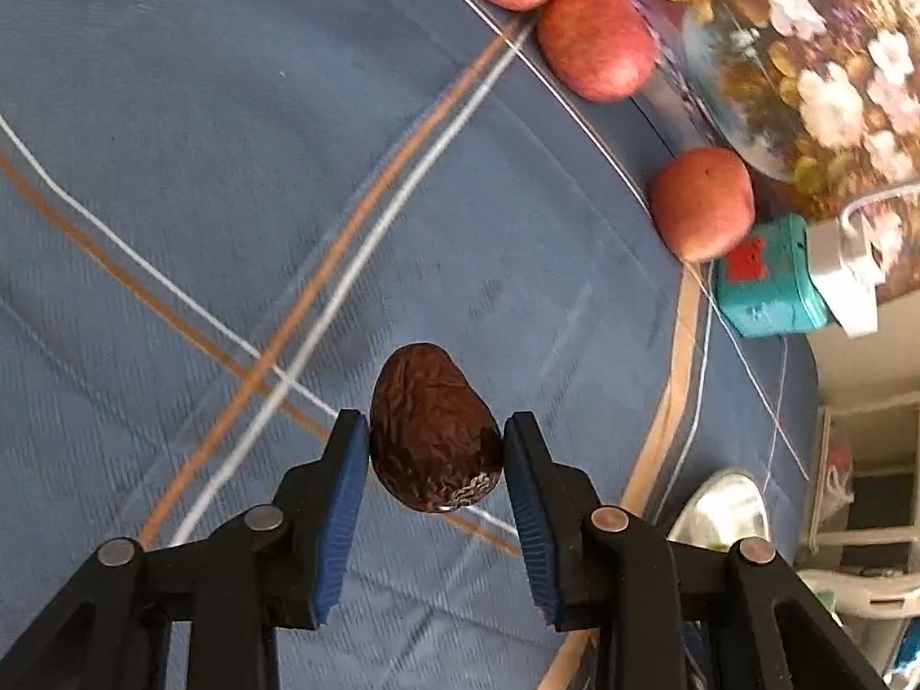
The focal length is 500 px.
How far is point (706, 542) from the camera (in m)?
0.294
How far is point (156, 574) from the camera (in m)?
0.062
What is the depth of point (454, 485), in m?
0.115
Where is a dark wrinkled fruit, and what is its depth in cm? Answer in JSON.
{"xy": [432, 438], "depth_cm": 11.6}
